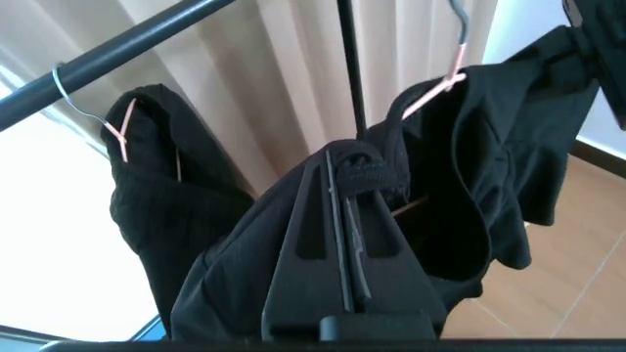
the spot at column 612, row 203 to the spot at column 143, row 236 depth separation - 98 centimeters
